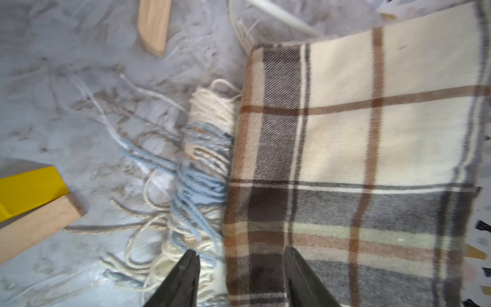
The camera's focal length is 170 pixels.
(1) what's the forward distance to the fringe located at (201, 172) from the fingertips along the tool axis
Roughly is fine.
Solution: approximately 11 centimetres
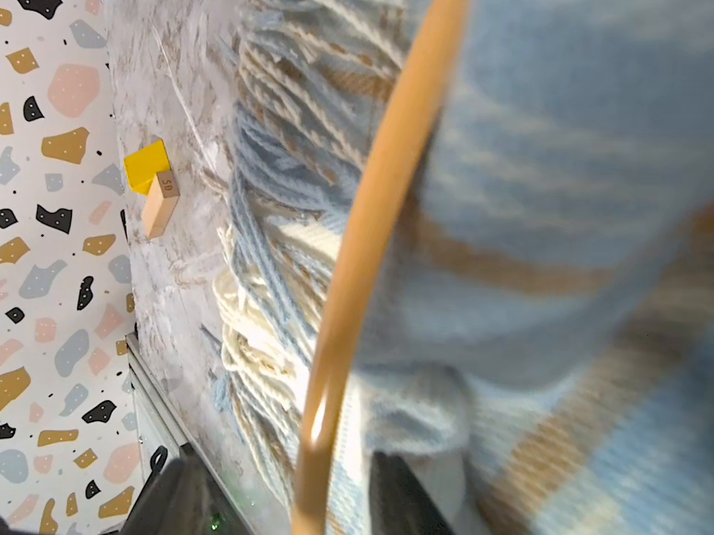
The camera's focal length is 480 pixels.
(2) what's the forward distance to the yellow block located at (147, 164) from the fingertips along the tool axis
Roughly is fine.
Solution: approximately 32 centimetres
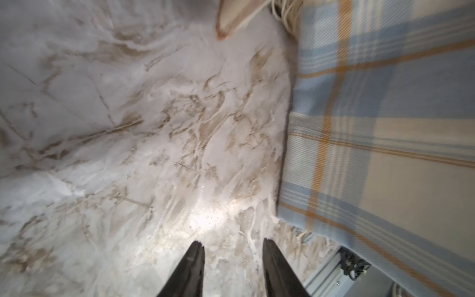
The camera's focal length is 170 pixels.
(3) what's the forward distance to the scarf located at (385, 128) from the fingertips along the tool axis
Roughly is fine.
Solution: approximately 11 centimetres
